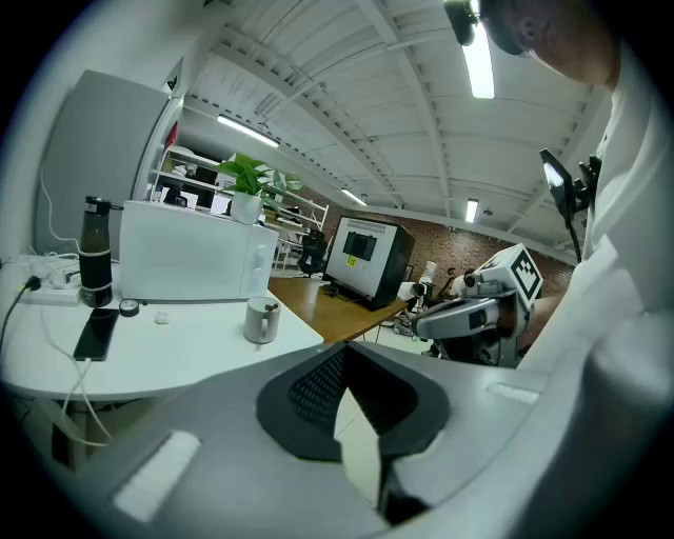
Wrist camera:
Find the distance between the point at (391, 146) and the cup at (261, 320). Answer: roughly 310.7 centimeters
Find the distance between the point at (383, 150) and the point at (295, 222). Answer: roughly 261.2 centimeters
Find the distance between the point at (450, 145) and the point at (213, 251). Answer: roughly 292.5 centimeters
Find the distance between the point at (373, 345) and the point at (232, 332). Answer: roughly 38.8 centimeters
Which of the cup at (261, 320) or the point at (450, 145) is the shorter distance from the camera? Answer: The cup at (261, 320), by the look of it.
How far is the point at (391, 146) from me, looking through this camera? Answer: Its depth is about 226.3 centimeters.
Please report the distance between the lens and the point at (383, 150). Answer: That's 241.9 centimeters.
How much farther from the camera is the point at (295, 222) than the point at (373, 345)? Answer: About 379.2 centimeters further away.
